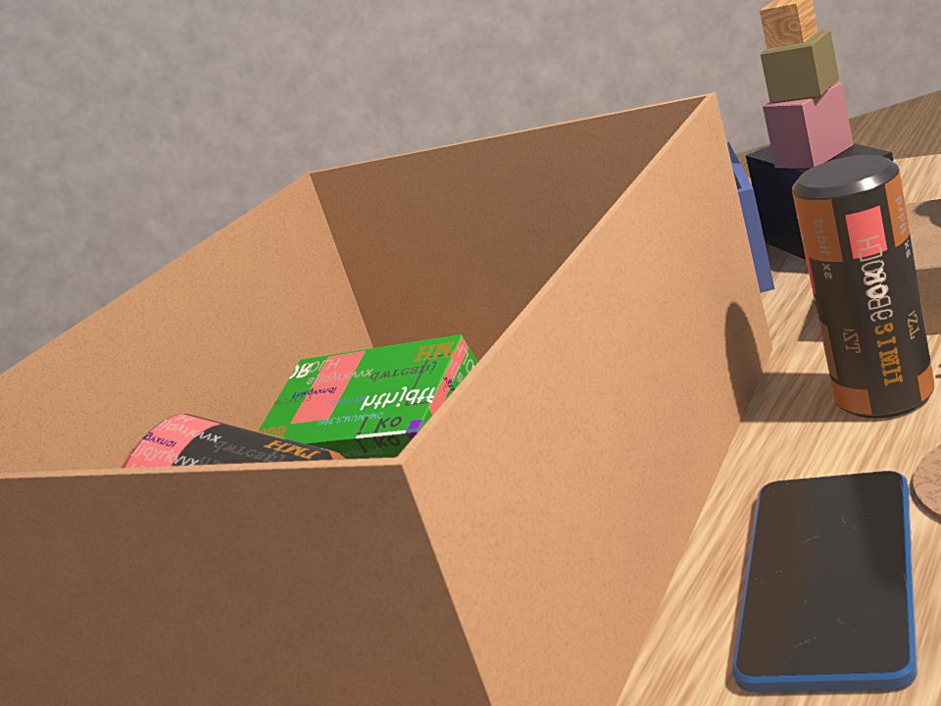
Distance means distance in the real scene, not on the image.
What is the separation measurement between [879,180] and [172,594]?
0.385 meters

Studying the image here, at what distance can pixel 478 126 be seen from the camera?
3.432m

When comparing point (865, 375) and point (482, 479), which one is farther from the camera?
point (865, 375)

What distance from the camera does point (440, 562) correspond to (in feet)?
1.216

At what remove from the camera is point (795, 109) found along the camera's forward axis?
78.7cm

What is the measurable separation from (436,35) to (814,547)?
2.990 metres

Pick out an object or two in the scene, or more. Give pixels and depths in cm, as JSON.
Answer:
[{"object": "block", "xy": [788, 22], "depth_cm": 77.8}]

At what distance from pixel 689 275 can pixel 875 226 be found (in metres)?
0.095

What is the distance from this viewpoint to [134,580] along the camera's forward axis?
0.445 metres

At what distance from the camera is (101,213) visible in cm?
345.6

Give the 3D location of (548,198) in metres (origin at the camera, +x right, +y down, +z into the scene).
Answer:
(0.050, -0.100, 0.743)

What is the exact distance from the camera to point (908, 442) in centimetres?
59.1

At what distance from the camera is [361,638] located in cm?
40.4

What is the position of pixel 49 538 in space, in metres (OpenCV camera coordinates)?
(-0.167, 0.074, 0.455)

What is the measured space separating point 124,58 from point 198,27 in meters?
0.231

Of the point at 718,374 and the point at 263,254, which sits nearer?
the point at 718,374

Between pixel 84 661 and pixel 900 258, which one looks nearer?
pixel 84 661

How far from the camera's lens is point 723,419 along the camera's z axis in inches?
25.00
